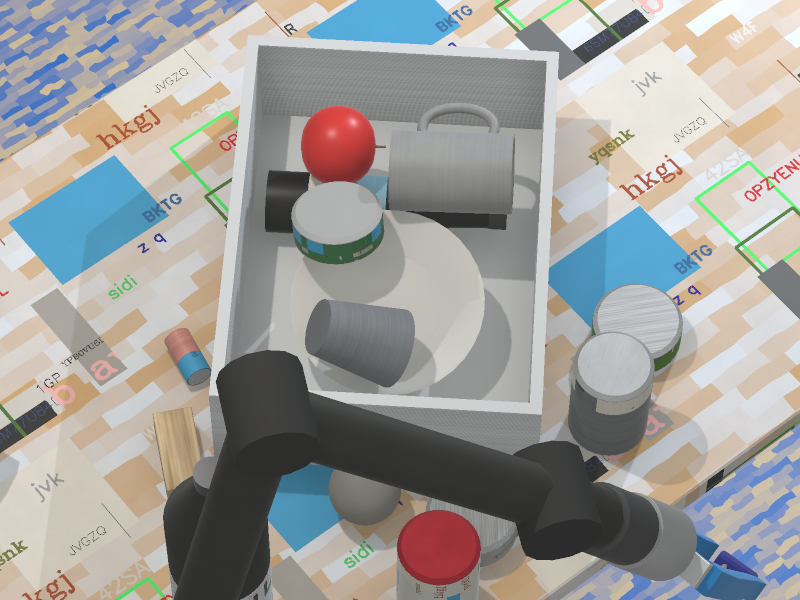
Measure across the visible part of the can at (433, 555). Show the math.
Real size ≈ 7.3 cm
Edges: (397, 555), (480, 555)
Apparent size = 480 − 397 = 83 px
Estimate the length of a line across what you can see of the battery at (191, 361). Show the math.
Real size ≈ 5.4 cm
Edges: (174, 331), (202, 381)
Apparent size = √((202 − 174)² + (381 − 331)²) = 57 px
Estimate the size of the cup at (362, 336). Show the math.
Real size ≈ 10.0 cm
Edges: (309, 319), (410, 353)
Apparent size = √((410 − 309)² + (353 − 319)²) = 107 px
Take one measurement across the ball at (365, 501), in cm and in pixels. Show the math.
Real size ≈ 6.1 cm
Edges: (329, 491), (393, 510)
Apparent size = √((393 − 329)² + (510 − 491)²) = 67 px
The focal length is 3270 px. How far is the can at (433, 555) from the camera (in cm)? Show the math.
Distance = focal length × real size ÷ apparent size = 3270 × 7.3 ÷ 83 = 287.6 cm
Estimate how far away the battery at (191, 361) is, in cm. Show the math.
Distance = focal length × real size ÷ apparent size = 3270 × 5.4 ÷ 57 = 309.8 cm
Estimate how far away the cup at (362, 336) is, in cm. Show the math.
Distance = focal length × real size ÷ apparent size = 3270 × 10.0 ÷ 107 = 305.6 cm
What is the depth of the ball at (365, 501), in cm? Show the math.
Distance = focal length × real size ÷ apparent size = 3270 × 6.1 ÷ 67 = 297.7 cm
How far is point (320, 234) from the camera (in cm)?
301.6
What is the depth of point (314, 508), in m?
3.017
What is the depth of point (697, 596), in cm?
397.7
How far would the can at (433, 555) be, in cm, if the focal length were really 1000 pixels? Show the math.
Distance = focal length × real size ÷ apparent size = 1000 × 7.3 ÷ 83 = 88.0 cm
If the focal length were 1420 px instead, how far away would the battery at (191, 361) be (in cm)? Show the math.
Distance = focal length × real size ÷ apparent size = 1420 × 5.4 ÷ 57 = 134.5 cm
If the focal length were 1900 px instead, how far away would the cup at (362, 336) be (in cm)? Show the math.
Distance = focal length × real size ÷ apparent size = 1900 × 10.0 ÷ 107 = 177.6 cm
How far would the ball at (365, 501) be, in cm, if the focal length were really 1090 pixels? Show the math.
Distance = focal length × real size ÷ apparent size = 1090 × 6.1 ÷ 67 = 99.2 cm
